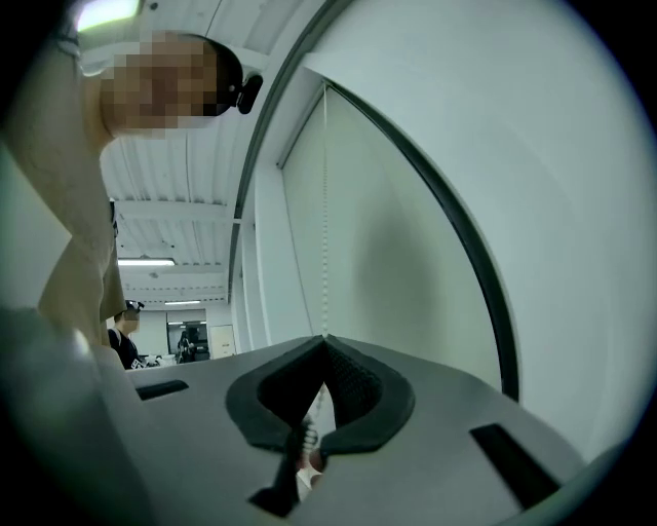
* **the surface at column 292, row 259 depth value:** 89.4 cm
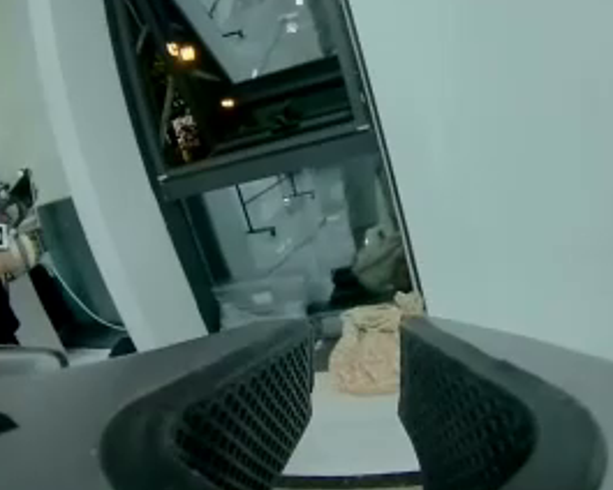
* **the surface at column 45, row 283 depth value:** 174.5 cm
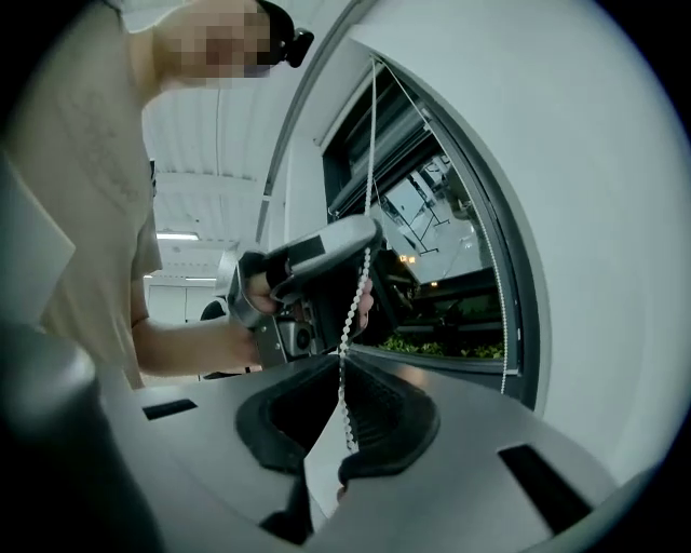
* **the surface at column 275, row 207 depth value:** 178.8 cm
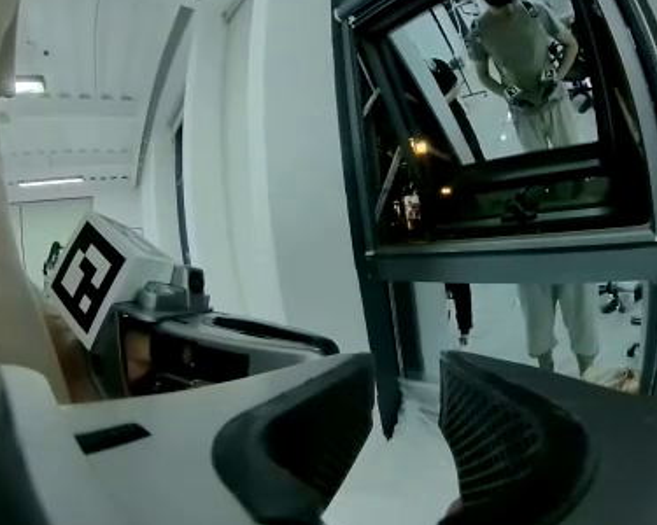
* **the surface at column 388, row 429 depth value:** 81.5 cm
